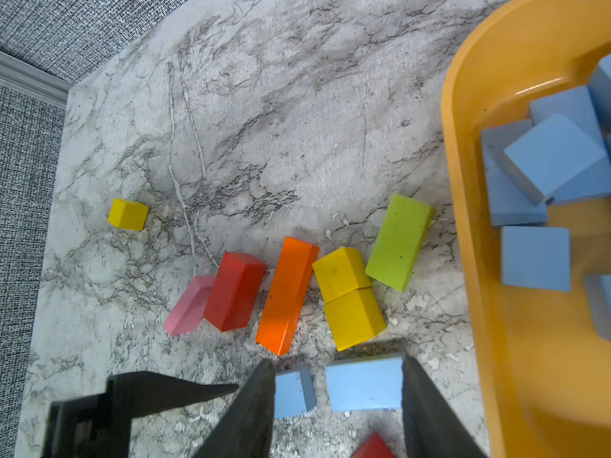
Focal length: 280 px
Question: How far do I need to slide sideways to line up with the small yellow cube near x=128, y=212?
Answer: left by 10.6 in

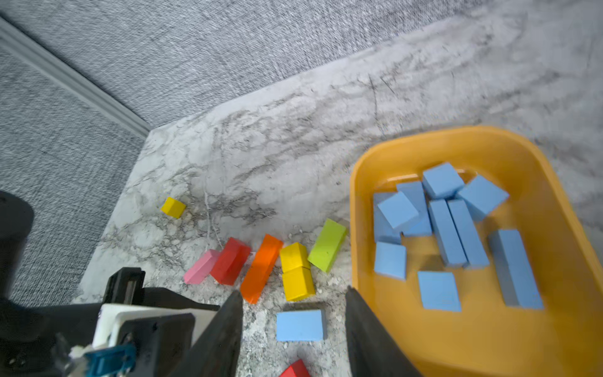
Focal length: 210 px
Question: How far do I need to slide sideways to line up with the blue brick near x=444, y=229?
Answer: right by 6.1 in

